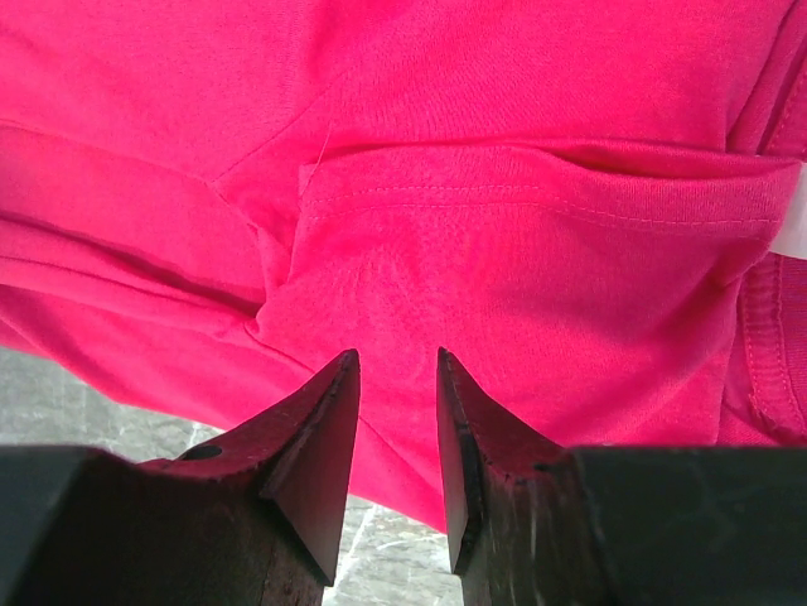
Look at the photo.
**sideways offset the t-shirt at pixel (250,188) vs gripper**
0.057 meters left

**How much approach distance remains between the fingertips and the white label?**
0.019 meters

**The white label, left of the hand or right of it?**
right

